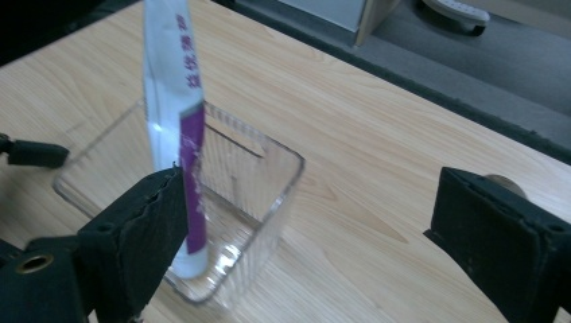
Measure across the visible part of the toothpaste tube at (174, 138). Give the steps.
Physical span: about 3.2 cm
Edge pixels: (150, 140), (203, 136)
Apparent span = sqrt((203 - 150)^2 + (140 - 136)^2) = 53 px
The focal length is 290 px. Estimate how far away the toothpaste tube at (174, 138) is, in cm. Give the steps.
Depth = focal length * physical span / apparent span = 290 * 3.2 / 53 = 17.5 cm
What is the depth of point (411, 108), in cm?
35.1
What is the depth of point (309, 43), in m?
1.466
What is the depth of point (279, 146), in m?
0.170
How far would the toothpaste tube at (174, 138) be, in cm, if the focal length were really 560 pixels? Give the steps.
Depth = focal length * physical span / apparent span = 560 * 3.2 / 53 = 33.8 cm
